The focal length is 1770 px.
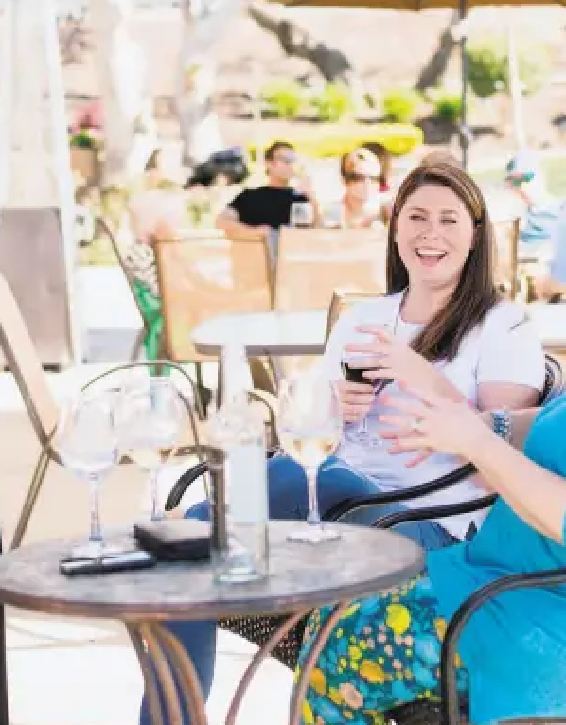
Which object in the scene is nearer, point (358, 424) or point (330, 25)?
point (358, 424)

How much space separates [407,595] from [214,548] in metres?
0.45

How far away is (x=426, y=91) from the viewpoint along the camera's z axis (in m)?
27.4

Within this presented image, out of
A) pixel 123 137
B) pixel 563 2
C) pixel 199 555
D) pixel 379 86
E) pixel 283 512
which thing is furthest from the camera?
pixel 379 86

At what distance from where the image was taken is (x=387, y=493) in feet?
10.8

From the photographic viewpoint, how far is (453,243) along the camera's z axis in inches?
134

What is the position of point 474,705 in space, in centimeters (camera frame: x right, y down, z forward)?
(28, 49, 258)

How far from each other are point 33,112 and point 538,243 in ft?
9.97

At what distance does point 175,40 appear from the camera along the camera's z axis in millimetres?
29953

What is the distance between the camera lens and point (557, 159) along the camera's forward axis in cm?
2591

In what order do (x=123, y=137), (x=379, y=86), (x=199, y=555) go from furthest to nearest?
(x=379, y=86) > (x=123, y=137) > (x=199, y=555)

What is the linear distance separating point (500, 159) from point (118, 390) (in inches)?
913

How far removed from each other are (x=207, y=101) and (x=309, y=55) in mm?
5165

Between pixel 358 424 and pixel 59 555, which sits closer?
pixel 59 555

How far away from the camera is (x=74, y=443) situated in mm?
2464

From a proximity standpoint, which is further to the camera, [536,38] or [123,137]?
[536,38]

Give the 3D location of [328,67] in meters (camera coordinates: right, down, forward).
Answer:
(0.75, -4.87, 29.01)

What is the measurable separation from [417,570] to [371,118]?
78.5ft

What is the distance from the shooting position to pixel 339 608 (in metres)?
2.40

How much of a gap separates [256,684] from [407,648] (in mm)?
1554

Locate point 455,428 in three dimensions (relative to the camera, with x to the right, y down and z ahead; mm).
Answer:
(241, 93, 2482)

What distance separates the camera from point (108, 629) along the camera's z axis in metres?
4.51

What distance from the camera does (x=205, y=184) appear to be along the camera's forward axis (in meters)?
15.1
